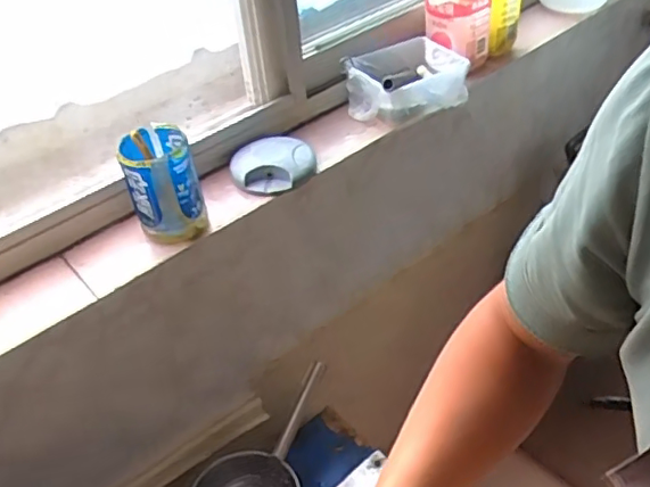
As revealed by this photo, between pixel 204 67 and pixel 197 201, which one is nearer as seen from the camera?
pixel 197 201

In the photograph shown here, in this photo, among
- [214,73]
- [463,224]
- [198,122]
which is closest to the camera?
[198,122]

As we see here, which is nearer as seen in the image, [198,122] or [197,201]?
[197,201]

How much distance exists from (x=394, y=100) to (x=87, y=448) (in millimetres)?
648

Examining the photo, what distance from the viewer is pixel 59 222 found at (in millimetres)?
820

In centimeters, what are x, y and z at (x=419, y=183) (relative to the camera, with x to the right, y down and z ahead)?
(16.2, -10.2, 109.3)

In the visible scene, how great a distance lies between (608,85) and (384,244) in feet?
2.10

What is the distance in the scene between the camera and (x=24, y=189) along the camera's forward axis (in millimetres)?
787

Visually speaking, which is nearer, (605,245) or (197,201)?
(605,245)

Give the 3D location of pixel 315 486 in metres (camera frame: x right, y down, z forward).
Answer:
(-0.014, 0.383, 1.007)

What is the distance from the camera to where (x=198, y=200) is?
31.74 inches

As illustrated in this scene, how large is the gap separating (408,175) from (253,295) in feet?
1.09

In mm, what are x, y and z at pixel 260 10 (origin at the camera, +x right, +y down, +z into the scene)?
(-85, -306, 838)

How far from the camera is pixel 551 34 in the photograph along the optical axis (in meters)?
1.18

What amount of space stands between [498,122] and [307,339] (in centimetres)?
52.1

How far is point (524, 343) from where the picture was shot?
482 mm

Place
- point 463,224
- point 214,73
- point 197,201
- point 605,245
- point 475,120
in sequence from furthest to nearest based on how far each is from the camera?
1. point 463,224
2. point 475,120
3. point 214,73
4. point 197,201
5. point 605,245

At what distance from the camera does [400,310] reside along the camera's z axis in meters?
1.23

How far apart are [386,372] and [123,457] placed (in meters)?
0.55

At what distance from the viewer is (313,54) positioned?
97.5 centimetres

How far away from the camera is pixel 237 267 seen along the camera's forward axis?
34.45 inches

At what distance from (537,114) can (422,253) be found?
0.36m

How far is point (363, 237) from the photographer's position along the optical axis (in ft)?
3.48
